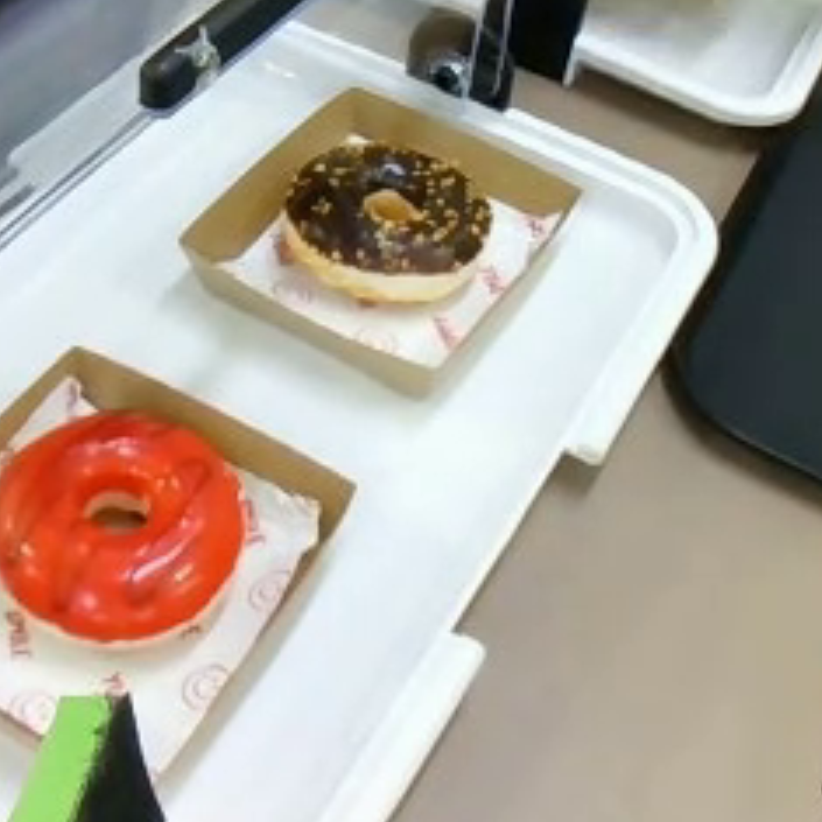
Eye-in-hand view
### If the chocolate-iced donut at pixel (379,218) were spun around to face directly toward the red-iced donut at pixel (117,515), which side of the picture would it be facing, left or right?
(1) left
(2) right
(1)

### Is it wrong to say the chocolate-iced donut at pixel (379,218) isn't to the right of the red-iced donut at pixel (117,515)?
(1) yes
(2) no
(1)

